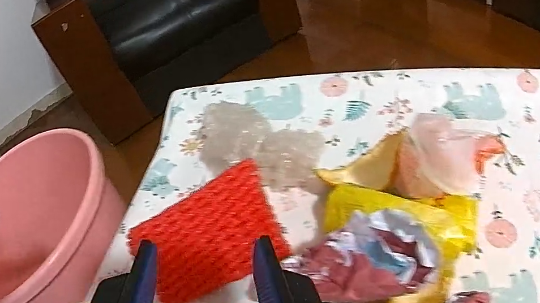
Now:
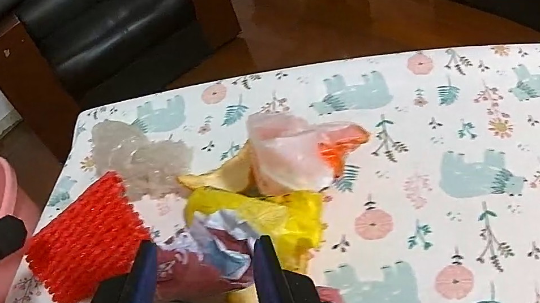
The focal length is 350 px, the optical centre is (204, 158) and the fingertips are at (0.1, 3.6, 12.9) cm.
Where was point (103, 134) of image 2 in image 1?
[223, 116]
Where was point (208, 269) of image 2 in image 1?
[381, 272]
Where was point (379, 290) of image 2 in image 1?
[507, 296]
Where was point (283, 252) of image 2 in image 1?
[448, 255]
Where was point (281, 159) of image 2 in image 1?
[443, 161]
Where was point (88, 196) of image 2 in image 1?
[221, 183]
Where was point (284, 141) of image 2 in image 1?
[448, 143]
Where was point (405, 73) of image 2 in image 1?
[515, 89]
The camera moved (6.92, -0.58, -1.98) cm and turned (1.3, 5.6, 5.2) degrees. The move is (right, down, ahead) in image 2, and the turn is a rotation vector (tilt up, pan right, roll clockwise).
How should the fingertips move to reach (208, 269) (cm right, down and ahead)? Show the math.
Match in image 1: (381, 272)
Lens distortion: too large to triangulate
Depth ~ 16.3 cm
Right of the camera ~ 0.2 cm
Down from the camera ~ 5.4 cm
From the fingertips = (right, down, depth) - fingertips = (0.2, 5.4, 16.3) - (0.1, 3.6, 12.9) = (0.1, 1.8, 3.4) cm
Between the fingers? no
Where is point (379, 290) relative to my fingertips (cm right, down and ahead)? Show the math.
Match in image 1: (507, 296)
Lens distortion: too large to triangulate
Depth ~ 16.1 cm
Right of the camera ~ 9.4 cm
Down from the camera ~ 7.1 cm
From the fingertips = (right, down, depth) - fingertips = (9.4, 7.1, 16.1) - (0.1, 3.6, 12.9) = (9.3, 3.5, 3.2) cm
Between the fingers? no
